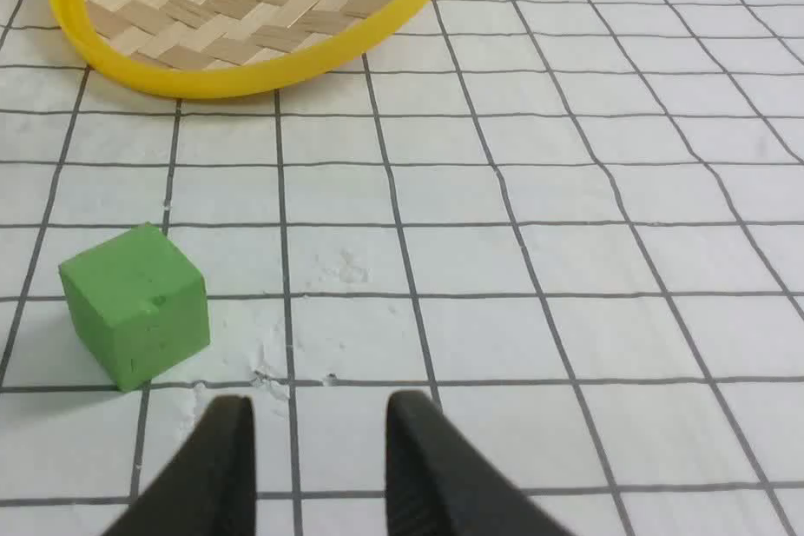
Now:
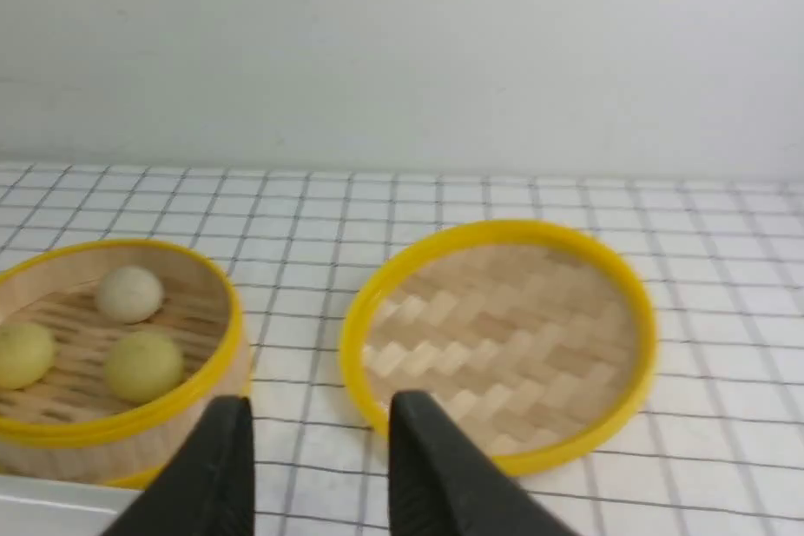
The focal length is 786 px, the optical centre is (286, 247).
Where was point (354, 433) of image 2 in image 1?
[67, 74]
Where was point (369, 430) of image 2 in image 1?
[88, 70]
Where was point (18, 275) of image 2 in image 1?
out of view
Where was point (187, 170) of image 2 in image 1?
out of view
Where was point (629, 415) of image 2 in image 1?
out of view
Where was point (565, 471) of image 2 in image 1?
[340, 91]
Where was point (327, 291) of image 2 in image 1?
out of view
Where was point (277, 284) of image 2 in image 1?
out of view
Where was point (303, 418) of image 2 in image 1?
out of view
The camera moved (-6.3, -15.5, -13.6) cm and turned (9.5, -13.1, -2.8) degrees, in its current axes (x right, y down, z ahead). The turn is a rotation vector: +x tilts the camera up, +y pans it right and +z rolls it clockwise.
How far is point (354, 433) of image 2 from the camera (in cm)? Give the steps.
In image 1: (67, 74)
Lens distortion: small
With the camera's turn undone = (67, 74) rotated by (-9.5, 13.1, 2.8) degrees = (260, 205)
Parallax in y = 205 − 433 = -228 px
Pixels from centre = 205 − 247 = -42 px
Depth = (focal length × move down − pixels from centre × move ahead) / parallax = (786 × (-15.5) − (-42) × (-13.6)) / (-228) = (-12183 − 571.2) / (-228) = -12754.2 / (-228) = 55.9 cm
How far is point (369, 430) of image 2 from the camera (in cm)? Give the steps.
In image 1: (88, 70)
Lens distortion: small
With the camera's turn undone = (88, 70) rotated by (-9.5, 13.1, 2.8) degrees = (280, 202)
Parallax in y = 202 − 430 = -228 px
Pixels from centre = 202 − 247 = -45 px
Depth = (focal length × move down − pixels from centre × move ahead) / parallax = (786 × (-15.5) − (-45) × (-13.6)) / (-228) = (-12183 − 612) / (-228) = -12795 / (-228) = 56.1 cm
